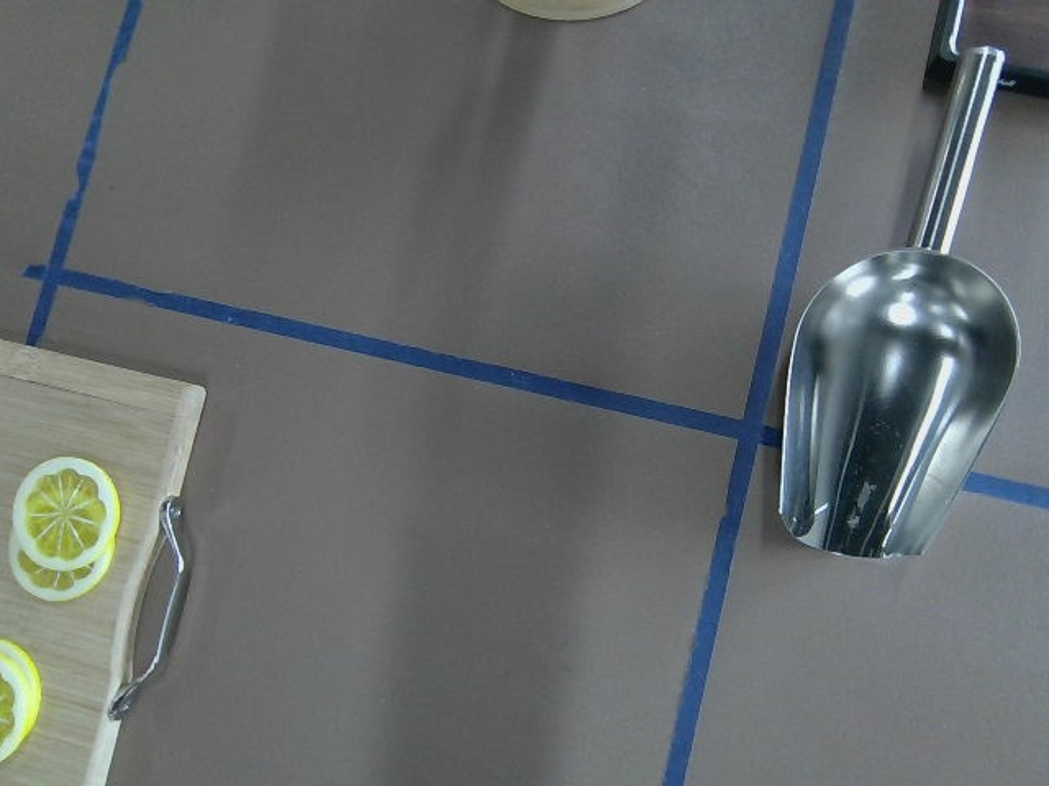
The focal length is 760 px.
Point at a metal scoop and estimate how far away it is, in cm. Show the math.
Location: (892, 402)
Edges: (845, 269), (1019, 356)
Size in the image = sqrt((1019 - 845)**2 + (356 - 269)**2) = 195 px
Real size ~ 8.5 cm
Depth = focal length * real size / size in the image = 760 * 8.5 / 195 = 33.1 cm
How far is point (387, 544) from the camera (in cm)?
40.0
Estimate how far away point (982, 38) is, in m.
0.383
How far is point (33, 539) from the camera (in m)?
0.398
